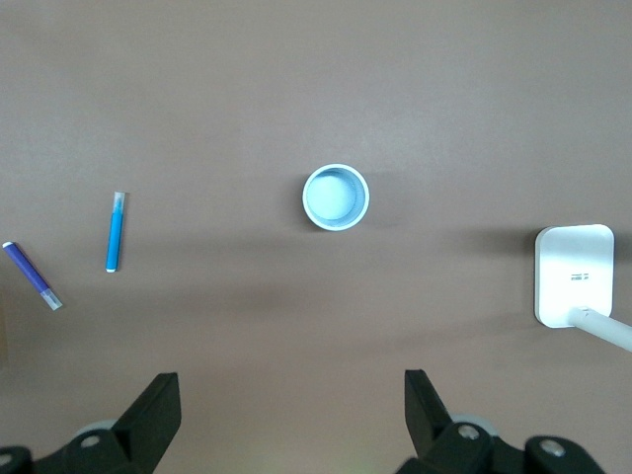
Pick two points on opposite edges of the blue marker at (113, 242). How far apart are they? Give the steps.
Actual size ≈ 13.1 cm
Edge pixels: (110, 272), (120, 191)
Size in the image = √((120 − 110)² + (272 − 191)²) = 82 px
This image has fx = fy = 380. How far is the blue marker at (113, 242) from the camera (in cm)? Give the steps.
Depth = focal length × actual size / size in the image = 380 × 13.1 / 82 = 60.7 cm
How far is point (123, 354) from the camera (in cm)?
65.0
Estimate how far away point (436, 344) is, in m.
0.645
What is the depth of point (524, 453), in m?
0.100
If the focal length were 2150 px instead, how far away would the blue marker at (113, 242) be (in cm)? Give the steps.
Depth = focal length × actual size / size in the image = 2150 × 13.1 / 82 = 343.5 cm
